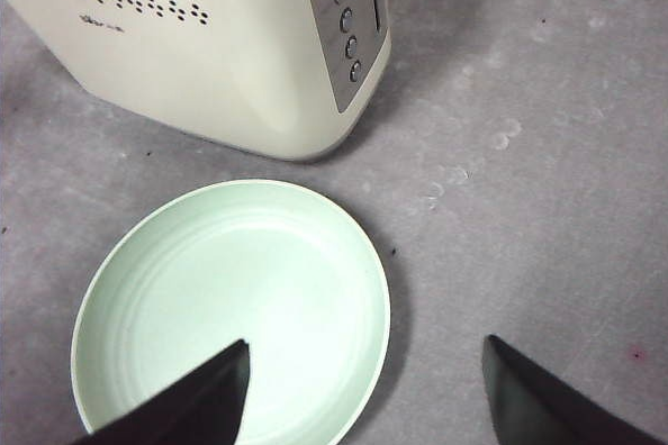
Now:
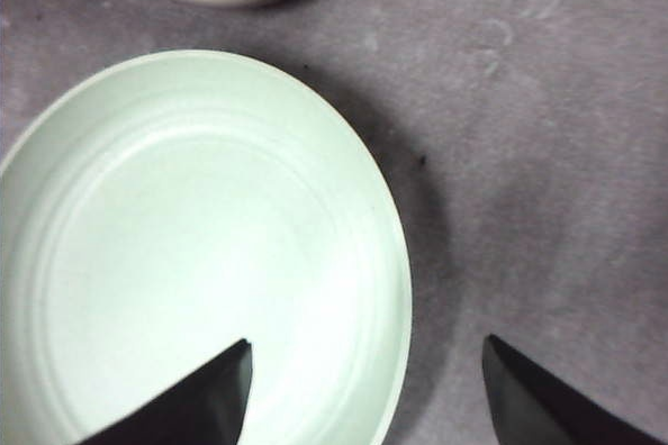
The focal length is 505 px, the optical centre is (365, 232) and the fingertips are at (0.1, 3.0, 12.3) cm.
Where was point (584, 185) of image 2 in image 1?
[480, 268]
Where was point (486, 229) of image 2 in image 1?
[429, 290]
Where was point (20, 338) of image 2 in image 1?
[111, 352]
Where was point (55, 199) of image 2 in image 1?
[151, 262]
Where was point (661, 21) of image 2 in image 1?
[518, 191]
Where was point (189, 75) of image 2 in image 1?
[258, 194]
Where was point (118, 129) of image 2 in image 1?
[204, 222]
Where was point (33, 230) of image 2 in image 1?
[132, 281]
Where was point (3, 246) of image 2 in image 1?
[110, 290]
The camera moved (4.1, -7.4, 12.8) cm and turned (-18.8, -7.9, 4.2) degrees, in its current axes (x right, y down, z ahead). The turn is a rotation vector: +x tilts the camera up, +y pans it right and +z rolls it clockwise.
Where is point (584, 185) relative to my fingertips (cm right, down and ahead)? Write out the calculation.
In image 1: (480, 268)
Lens distortion: small
Without the rotation = (480, 268) rotated by (18.8, 7.9, -4.2) degrees = (558, 85)
Disparity in y = 85 - 185 = -100 px
Pixels from centre = 85 - 232 = -147 px
Depth = (focal length * move down - pixels from centre * move ahead) / disparity = (505 * (-7.4) - (-147) * 12.8) / (-100) = (-3737 - (-1881.6)) / (-100) = -1855.4 / (-100) = 18.6 cm
Right of the camera = (x - centre x) * depth / focal length = (584 - 365) * 18.6 / 505 = 8.1 cm
Down from the camera = (y - centre y) * depth / focal length = (185 - 232) * 18.6 / 505 = -1.7 cm
From the fingertips = (right, down, depth) - fingertips = (8.1, -1.7, 18.6) - (0.1, 3.0, 12.3) = (8.0, -4.7, 6.3) cm
Is that point where the fingertips would close? no
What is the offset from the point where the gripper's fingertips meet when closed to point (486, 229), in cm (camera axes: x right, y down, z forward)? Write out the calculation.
In image 1: (429, 290)
Lens distortion: small
Without the rotation = (429, 290) rotated by (18.8, 7.9, -4.2) degrees = (502, 114)
Disparity in y = 114 - 229 = -115 px
Pixels from centre = 114 - 232 = -118 px
Depth = (focal length * move down - pixels from centre * move ahead) / disparity = (505 * (-7.4) - (-118) * 12.8) / (-115) = (-3737 - (-1510.4)) / (-115) = -2226.6 / (-115) = 19.4 cm
Right of the camera = (x - centre x) * depth / focal length = (486 - 365) * 19.4 / 505 = 4.6 cm
Down from the camera = (y - centre y) * depth / focal length = (229 - 232) * 19.4 / 505 = -0.1 cm
From the fingertips = (right, down, depth) - fingertips = (4.6, -0.1, 19.4) - (0.1, 3.0, 12.3) = (4.5, -3.1, 7.1) cm
Is that point where the fingertips would close? no
